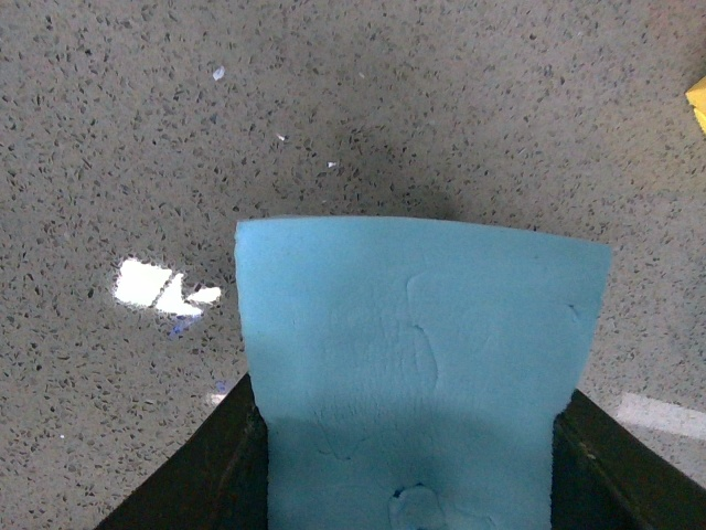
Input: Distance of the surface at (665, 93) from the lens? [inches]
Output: Approximately 8.6 in.
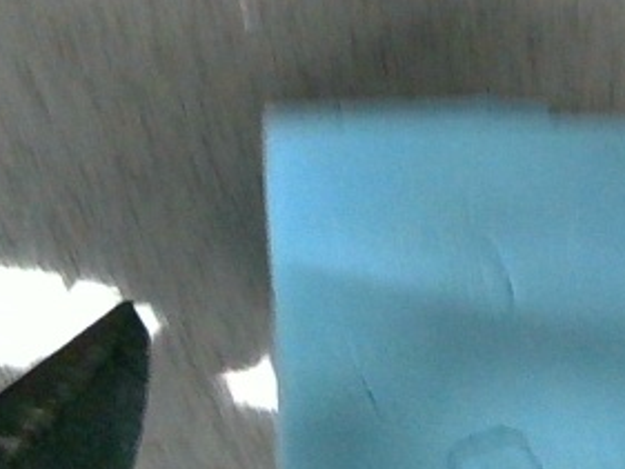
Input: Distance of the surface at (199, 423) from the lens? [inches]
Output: Approximately 9.5 in.
